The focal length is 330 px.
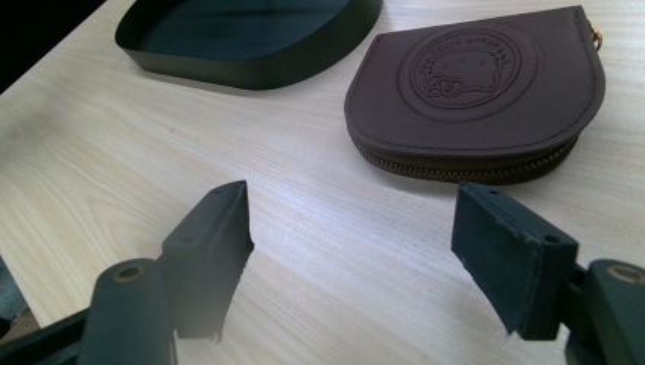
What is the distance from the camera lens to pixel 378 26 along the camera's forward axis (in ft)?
0.78

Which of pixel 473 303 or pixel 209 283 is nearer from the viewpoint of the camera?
pixel 209 283

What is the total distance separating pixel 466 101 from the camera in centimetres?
14.7

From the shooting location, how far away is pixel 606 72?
15.8cm

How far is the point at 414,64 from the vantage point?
0.549 feet

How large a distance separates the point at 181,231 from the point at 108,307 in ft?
0.07

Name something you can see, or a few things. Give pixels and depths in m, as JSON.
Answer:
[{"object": "tray", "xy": [251, 64], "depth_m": 0.228}, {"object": "pouch", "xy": [476, 92], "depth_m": 0.147}]

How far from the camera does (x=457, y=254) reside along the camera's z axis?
0.10 meters

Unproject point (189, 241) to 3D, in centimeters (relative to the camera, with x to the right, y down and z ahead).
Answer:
(-2.8, 1.2, 6.9)

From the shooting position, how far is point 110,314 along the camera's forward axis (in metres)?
0.05

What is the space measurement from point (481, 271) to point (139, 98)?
0.33 m

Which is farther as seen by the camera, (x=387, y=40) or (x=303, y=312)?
(x=387, y=40)

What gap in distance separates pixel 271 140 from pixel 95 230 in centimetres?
14.3

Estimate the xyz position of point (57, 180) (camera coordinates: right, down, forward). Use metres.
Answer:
(-0.232, -0.002, 0.288)

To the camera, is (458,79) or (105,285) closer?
(105,285)

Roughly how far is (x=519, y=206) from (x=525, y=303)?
2.4 cm

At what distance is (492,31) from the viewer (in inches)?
6.24

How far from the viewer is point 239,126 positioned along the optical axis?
23.5 centimetres
